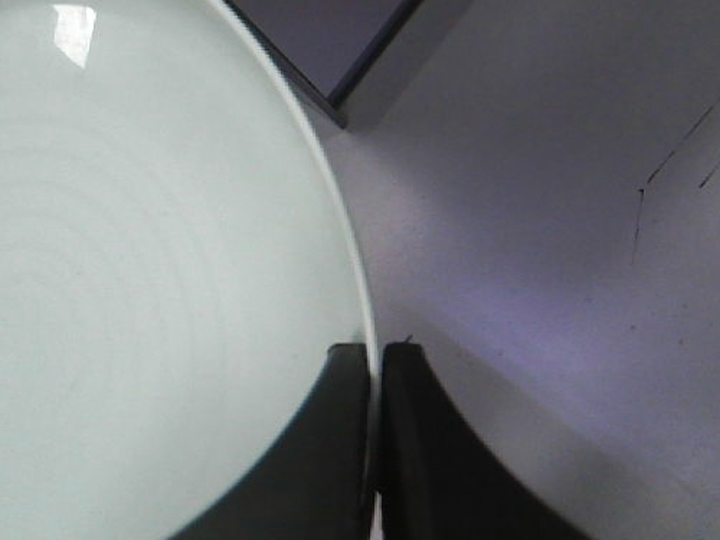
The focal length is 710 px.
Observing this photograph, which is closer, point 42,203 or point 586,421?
point 42,203

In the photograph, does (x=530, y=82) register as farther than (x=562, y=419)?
Yes

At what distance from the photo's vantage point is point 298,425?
89 millimetres

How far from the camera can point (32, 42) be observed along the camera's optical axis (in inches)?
5.97

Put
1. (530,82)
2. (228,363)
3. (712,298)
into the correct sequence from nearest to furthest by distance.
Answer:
(228,363), (712,298), (530,82)

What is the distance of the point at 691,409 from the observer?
994mm

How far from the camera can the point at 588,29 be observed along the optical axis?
1.176 m

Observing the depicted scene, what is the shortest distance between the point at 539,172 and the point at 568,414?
0.381m

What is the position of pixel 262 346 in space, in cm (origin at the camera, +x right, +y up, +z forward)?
(-1.9, -1.5, 13.9)

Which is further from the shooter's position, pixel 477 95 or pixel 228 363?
pixel 477 95

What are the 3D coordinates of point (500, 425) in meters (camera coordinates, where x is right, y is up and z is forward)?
(0.209, -0.231, 1.078)

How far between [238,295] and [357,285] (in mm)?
27

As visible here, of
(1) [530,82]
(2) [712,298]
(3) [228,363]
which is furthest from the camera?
(1) [530,82]

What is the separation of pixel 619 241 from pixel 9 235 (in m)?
1.034

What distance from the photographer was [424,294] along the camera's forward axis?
3.821 ft

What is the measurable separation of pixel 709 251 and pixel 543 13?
496mm

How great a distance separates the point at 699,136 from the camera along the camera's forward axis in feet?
3.520

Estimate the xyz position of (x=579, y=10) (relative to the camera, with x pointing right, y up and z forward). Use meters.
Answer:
(0.377, 0.446, 1.192)

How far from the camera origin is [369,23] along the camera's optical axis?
42.62 inches

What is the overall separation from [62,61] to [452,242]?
1.043m

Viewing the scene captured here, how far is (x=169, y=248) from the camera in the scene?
14.6 centimetres

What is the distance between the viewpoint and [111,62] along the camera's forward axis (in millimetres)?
146

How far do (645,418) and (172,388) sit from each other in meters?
0.986
